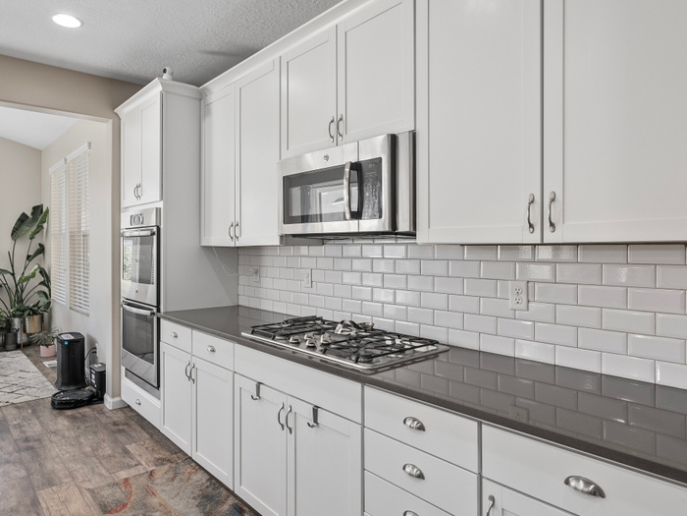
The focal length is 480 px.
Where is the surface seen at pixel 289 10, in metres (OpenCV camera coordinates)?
(-0.32, -1.42, 2.72)

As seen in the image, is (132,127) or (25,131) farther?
(25,131)

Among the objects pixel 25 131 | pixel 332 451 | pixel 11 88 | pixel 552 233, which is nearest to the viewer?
pixel 552 233

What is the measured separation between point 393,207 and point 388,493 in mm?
1077

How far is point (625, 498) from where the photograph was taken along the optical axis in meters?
1.17

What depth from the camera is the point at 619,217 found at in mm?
1456

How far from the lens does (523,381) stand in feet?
5.57

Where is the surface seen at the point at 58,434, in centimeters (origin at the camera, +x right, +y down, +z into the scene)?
(-208, 128, 341)

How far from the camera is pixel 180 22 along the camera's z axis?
9.18 feet

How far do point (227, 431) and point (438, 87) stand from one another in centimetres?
199

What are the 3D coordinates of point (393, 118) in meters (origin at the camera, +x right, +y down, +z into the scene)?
(0.21, -0.59, 2.06)

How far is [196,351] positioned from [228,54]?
204cm

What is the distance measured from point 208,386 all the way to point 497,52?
2197 mm

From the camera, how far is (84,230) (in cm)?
496

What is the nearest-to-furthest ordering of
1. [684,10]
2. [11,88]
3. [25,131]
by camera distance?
[684,10]
[11,88]
[25,131]

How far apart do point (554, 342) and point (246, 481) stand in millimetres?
1601

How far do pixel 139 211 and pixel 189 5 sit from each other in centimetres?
156

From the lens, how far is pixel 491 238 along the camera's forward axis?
1.74 m

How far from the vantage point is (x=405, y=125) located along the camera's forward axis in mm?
2005

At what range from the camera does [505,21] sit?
1.68m

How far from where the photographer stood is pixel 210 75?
3.71 m

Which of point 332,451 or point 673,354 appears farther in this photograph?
point 332,451

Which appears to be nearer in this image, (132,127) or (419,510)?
(419,510)
